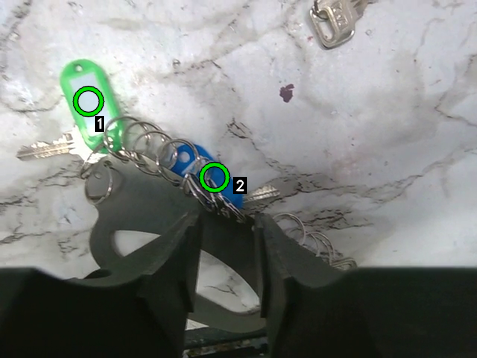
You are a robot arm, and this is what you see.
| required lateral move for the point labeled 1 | Left. |
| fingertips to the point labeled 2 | 2.6 cm. |
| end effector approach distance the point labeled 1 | 4.6 cm. |
